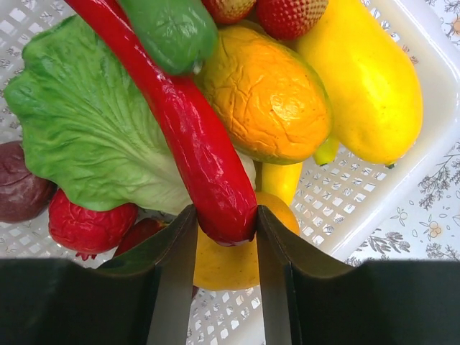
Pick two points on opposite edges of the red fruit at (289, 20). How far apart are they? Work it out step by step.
Actual size ≈ 3.3 cm
Edge pixels: (259, 20), (318, 20)
Apparent size = 318 − 259 = 59 px
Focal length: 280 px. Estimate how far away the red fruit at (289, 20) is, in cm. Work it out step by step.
Distance = focal length × actual size / apparent size = 280 × 3.3 / 59 = 15.7 cm
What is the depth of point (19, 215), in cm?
21.7
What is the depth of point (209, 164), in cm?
12.9
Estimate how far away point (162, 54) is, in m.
0.114
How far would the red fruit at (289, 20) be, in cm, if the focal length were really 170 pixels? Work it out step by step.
Distance = focal length × actual size / apparent size = 170 × 3.3 / 59 = 9.5 cm
